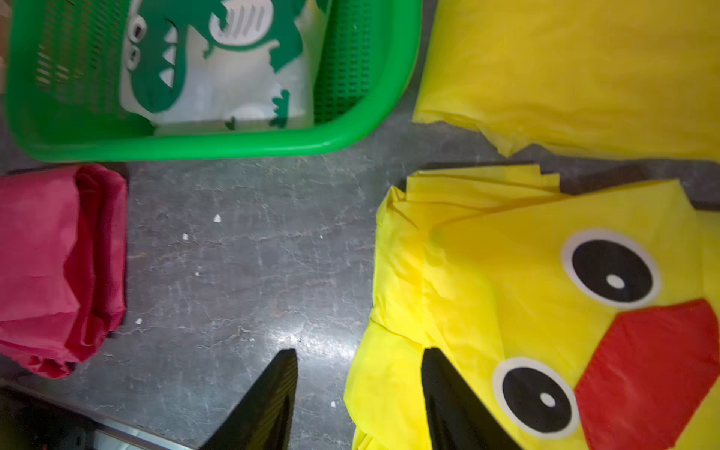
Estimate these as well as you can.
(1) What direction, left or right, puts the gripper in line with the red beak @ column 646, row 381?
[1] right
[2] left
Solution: 1
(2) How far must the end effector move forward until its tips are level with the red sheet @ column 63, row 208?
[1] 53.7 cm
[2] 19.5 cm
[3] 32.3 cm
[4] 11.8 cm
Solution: 2
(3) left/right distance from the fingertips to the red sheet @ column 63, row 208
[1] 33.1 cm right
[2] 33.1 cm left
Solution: 2
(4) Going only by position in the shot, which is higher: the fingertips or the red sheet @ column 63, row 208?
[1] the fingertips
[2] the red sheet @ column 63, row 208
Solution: 2
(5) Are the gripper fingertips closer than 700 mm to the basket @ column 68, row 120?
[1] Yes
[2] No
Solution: 1
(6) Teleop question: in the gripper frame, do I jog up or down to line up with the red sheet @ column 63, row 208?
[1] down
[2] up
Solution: 1
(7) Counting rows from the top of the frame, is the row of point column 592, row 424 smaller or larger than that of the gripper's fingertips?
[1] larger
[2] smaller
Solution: 1
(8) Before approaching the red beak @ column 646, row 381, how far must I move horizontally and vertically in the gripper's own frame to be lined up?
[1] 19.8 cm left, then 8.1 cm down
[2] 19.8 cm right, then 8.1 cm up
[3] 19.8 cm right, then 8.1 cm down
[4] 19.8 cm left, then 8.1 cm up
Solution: 3
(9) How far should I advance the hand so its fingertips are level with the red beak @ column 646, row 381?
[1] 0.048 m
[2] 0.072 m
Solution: 1
